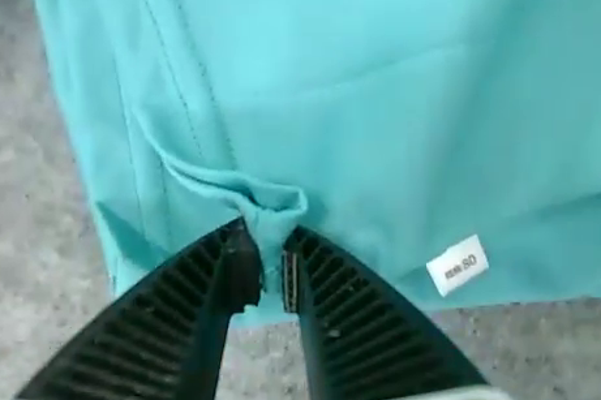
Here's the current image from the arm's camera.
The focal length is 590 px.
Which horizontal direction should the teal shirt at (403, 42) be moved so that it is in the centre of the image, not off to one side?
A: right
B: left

B: left

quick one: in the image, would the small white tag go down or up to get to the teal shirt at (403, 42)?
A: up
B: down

A: up

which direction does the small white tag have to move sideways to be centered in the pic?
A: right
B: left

B: left

